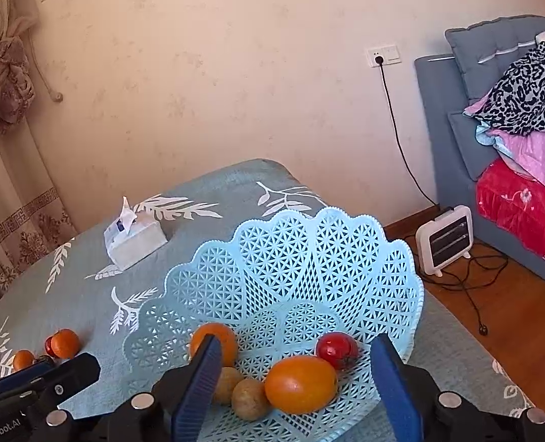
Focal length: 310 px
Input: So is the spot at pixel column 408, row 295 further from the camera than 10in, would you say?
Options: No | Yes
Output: No
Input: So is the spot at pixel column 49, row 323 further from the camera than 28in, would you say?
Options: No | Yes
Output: No
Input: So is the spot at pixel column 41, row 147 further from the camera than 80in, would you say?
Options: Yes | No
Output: No
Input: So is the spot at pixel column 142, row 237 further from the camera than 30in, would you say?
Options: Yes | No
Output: No
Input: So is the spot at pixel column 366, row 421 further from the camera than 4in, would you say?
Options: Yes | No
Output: Yes
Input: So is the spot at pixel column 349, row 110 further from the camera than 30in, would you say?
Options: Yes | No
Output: Yes
